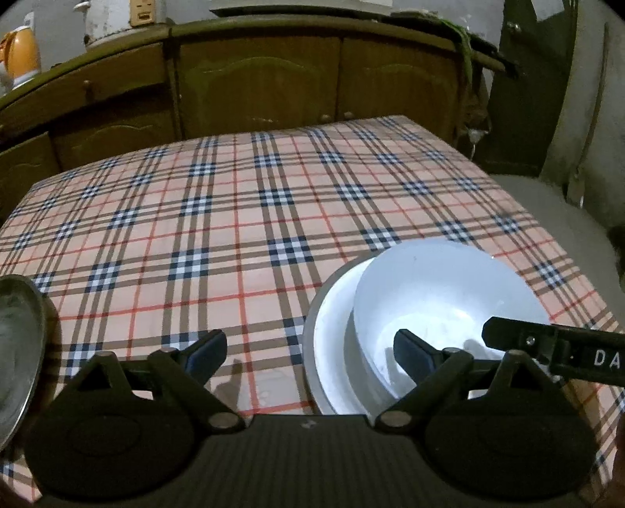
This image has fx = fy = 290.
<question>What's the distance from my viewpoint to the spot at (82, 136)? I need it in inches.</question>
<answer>19.9</answer>
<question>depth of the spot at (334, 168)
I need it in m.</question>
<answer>0.405</answer>
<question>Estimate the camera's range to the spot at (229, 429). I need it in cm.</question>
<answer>5.7</answer>
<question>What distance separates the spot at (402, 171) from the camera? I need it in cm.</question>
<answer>41.8</answer>
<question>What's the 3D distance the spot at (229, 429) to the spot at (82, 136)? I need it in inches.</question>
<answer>31.6</answer>
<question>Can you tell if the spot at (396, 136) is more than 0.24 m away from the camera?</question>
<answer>Yes</answer>
